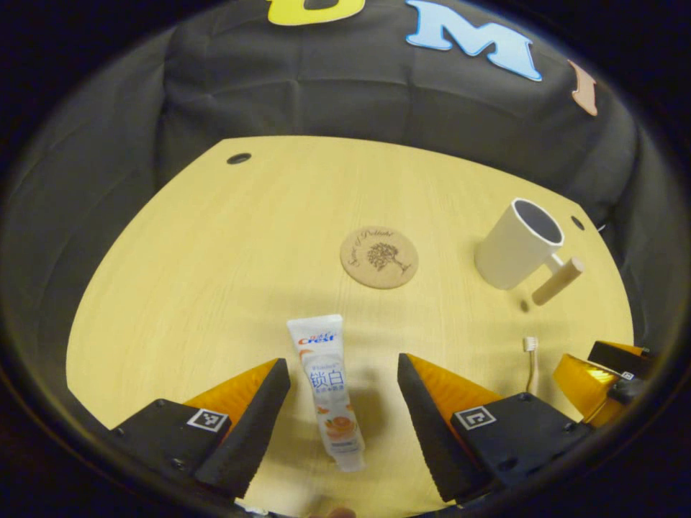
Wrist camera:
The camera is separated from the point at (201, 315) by 21.3 centimetres.
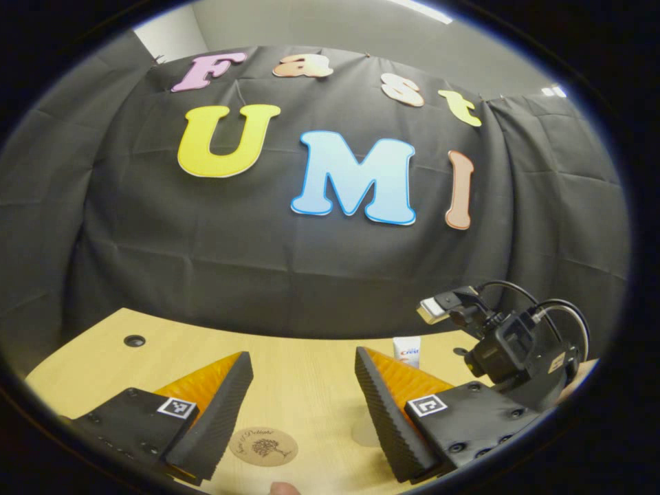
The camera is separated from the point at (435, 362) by 50.9 centimetres.
